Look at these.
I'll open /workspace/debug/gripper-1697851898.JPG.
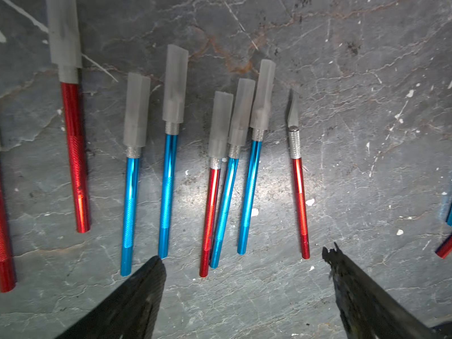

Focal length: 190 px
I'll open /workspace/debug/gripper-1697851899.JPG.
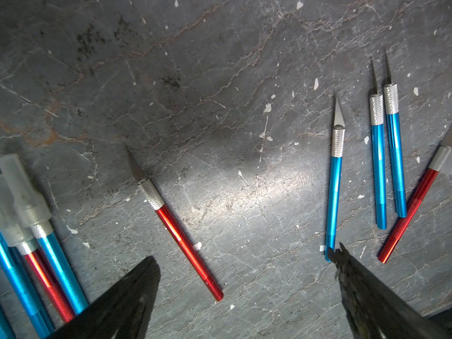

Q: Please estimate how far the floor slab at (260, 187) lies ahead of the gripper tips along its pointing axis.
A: 2.3 in
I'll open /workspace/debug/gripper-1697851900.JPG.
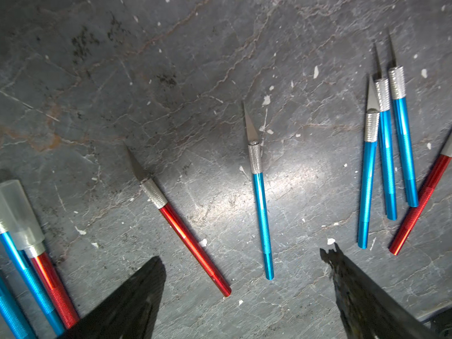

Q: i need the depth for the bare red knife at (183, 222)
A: 5.6 in
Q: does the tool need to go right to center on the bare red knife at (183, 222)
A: no
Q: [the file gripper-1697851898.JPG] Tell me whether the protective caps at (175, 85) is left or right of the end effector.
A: left
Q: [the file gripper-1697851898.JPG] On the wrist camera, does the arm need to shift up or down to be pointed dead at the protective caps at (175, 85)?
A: up
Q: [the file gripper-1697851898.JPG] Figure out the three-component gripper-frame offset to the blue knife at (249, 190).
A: right by 0.0 in, up by 0.2 in, forward by 2.3 in
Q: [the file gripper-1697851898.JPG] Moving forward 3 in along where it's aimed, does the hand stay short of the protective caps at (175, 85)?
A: no
